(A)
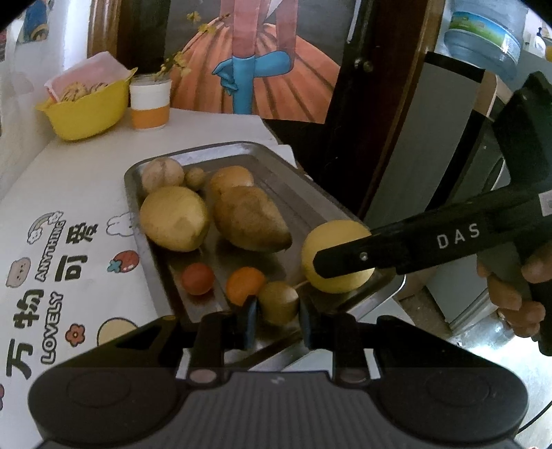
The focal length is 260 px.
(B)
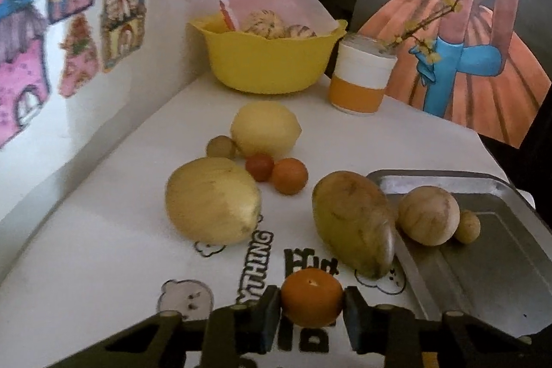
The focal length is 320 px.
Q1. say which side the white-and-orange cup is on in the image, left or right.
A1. right

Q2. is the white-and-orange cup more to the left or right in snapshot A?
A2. left

